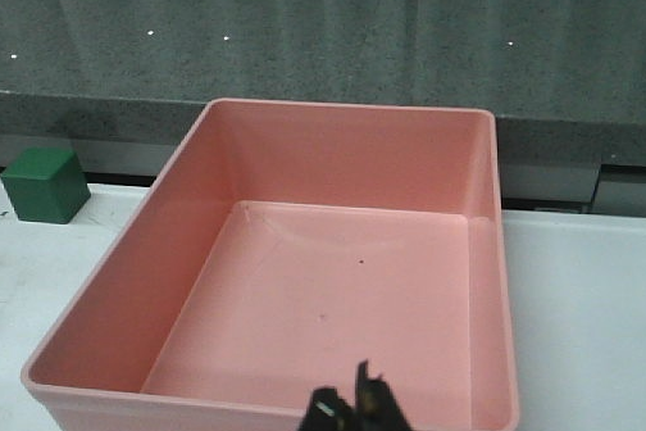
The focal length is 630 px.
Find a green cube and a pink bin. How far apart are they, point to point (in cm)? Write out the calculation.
Green cube: at (44, 182), depth: about 55.5 cm
Pink bin: at (309, 240), depth: about 55.0 cm
Gap in the image plane: about 23.7 cm
Depth gap = 55.5 - 55.0 = 0.5 cm
Total distance = sqrt(gap in the image plane^2 + depth gap^2) = sqrt(23.7^2 + 0.5^2) = 23.7 cm
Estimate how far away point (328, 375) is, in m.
0.44
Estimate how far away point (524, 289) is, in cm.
50.2
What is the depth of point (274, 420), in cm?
29.5
